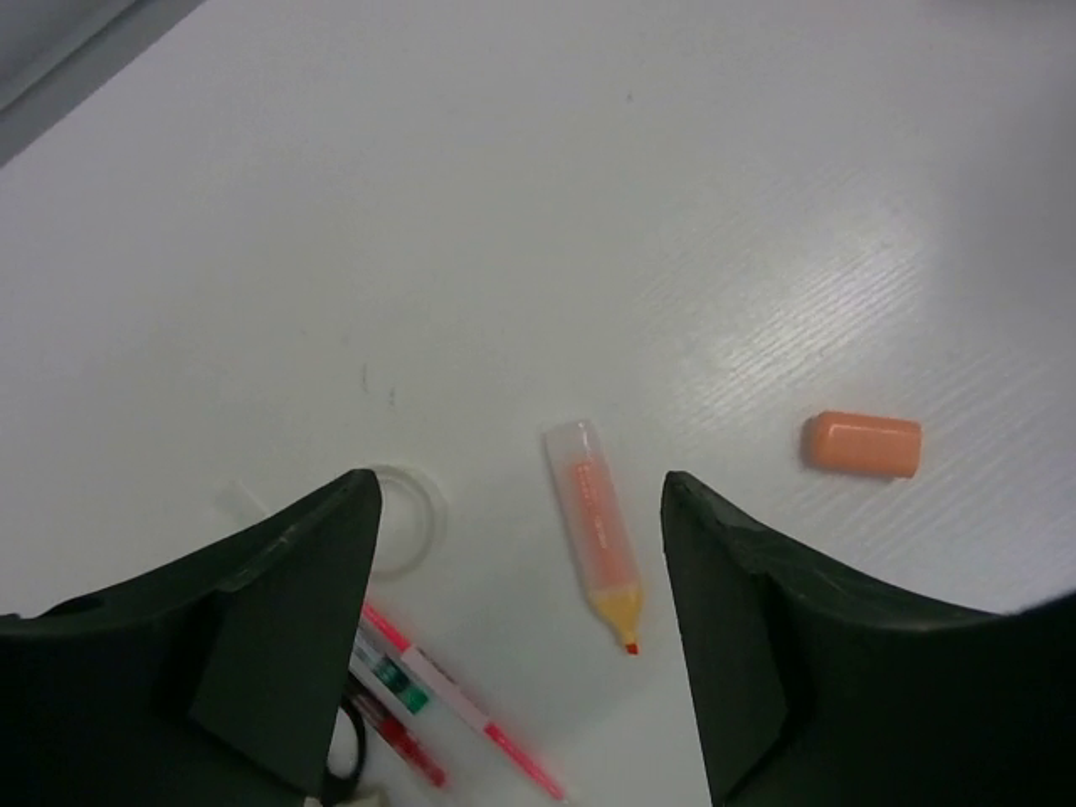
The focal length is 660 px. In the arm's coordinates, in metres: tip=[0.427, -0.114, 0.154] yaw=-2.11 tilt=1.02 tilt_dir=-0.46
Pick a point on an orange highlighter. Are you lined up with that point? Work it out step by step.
Orange highlighter: pixel (589, 505)
Going straight down, the gripper lands at: (573, 491)
Error right in the picture: about 0.007 m
Error up in the picture: about -0.006 m
Picture right, in the arm's axes = (cos(yaw), sin(yaw)) = (cos(-2.11), sin(-2.11)) = (-0.513, -0.858)
Picture up, in the arm's axes = (-sin(yaw), cos(yaw)) = (0.858, -0.513)
Move = error right * picture right + error up * picture up = 0.007 * (-0.513, -0.858) + (-0.006) * (0.858, -0.513) = (-0.009, -0.003) m
Target = tip + move = (0.427, -0.114) + (-0.009, -0.003) = (0.418, -0.117) m
Length of the move = sqrt((-0.009)^2 + (-0.003)^2) = 0.009 m
Lined up (within 0.02 m)? 0.009 < 0.02, so yes
